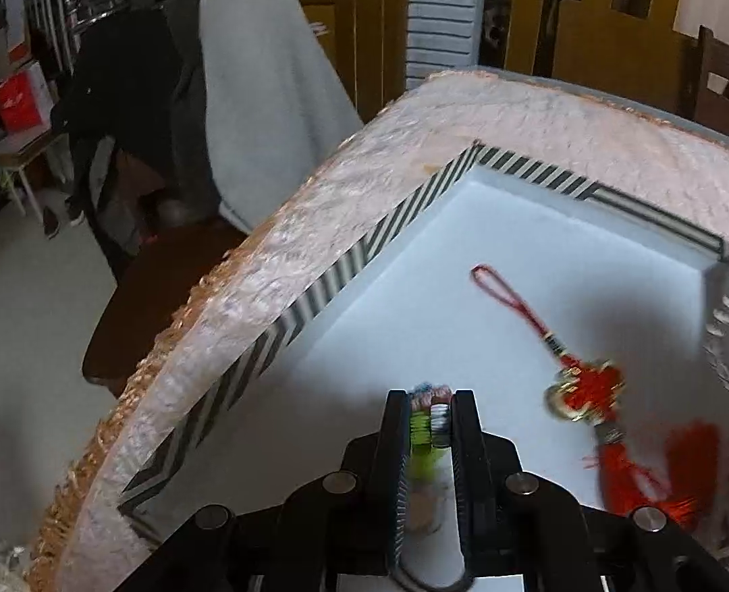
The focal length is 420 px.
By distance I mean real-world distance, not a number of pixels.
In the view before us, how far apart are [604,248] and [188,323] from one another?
286 mm

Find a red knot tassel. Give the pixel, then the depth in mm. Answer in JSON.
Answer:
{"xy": [593, 383], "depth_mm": 187}

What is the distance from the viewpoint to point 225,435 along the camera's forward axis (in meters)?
0.179

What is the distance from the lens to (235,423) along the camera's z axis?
184mm

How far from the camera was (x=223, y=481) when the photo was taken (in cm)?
17.1

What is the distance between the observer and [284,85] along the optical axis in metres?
0.713

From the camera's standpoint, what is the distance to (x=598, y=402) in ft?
0.588

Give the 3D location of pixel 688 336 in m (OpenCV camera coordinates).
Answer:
(0.201, 0.026, 0.201)

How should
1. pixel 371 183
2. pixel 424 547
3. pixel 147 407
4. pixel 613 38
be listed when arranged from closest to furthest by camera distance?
1. pixel 424 547
2. pixel 147 407
3. pixel 371 183
4. pixel 613 38

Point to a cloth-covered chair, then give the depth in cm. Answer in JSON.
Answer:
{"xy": [270, 94], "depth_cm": 69.9}

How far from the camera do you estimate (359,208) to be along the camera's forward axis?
309 mm

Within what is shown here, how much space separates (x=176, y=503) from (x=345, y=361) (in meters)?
0.112

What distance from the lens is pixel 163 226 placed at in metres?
0.917

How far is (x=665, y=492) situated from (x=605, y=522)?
0.435 ft

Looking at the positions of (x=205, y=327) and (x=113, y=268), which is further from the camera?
(x=113, y=268)

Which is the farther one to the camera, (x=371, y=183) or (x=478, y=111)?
(x=478, y=111)

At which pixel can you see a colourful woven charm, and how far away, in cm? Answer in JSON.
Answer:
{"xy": [425, 437], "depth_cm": 12.0}

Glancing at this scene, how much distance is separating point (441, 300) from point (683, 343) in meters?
0.156

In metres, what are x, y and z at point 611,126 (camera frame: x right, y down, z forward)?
(0.307, -0.221, 0.429)

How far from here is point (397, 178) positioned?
33.8cm
